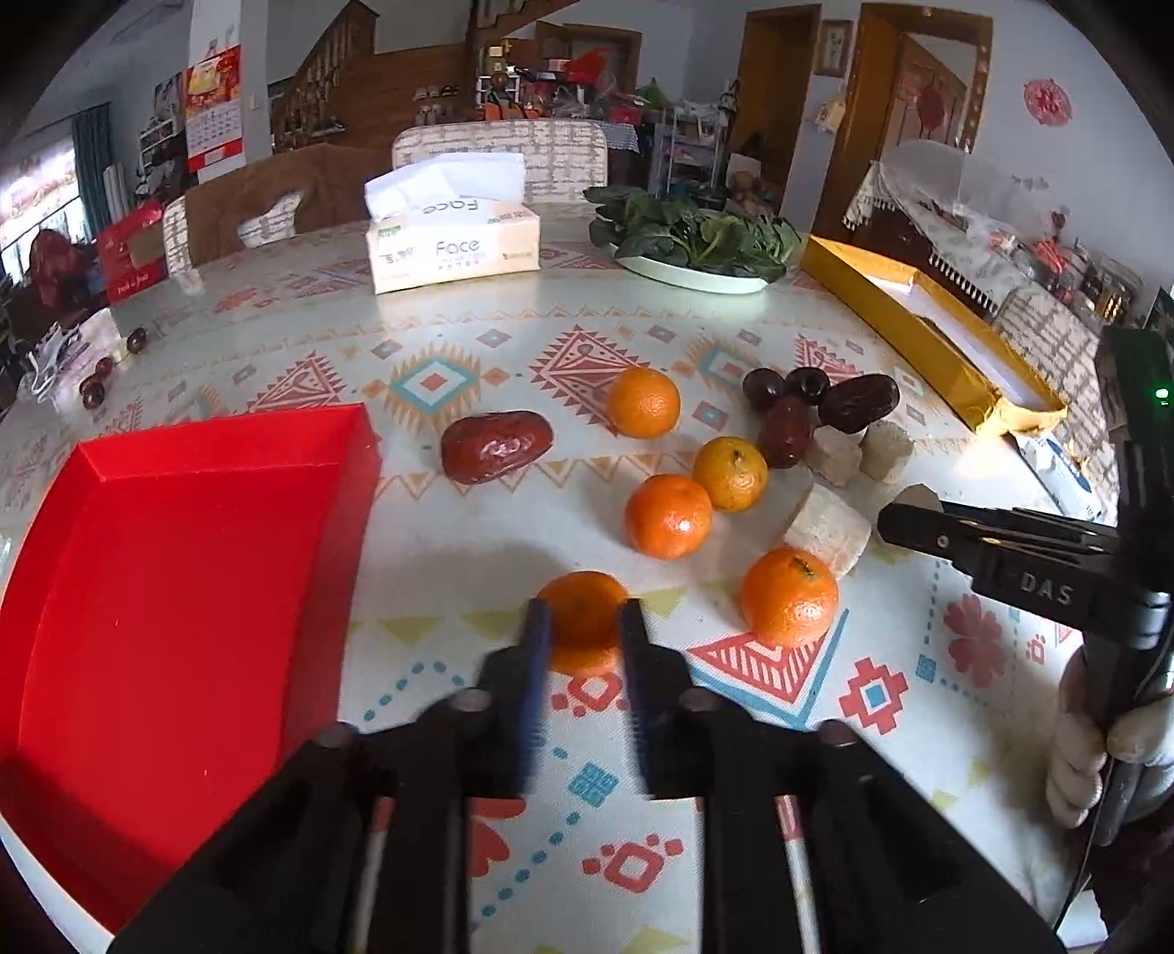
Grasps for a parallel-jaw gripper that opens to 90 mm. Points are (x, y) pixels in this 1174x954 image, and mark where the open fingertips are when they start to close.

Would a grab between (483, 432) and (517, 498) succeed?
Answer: Yes

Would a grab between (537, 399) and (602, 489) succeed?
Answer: No

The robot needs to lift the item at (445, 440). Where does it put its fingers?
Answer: [[440, 533], [522, 407]]

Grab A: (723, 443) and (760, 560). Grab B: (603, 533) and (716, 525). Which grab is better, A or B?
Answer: B

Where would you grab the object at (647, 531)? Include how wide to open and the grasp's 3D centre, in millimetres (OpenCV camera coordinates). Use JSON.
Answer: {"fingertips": [[597, 510], [726, 557]], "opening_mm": 55, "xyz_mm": [30, 16, 176]}

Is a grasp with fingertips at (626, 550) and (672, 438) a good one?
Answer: No

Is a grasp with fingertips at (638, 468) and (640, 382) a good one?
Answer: Yes

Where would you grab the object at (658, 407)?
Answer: [[565, 410], [712, 432]]

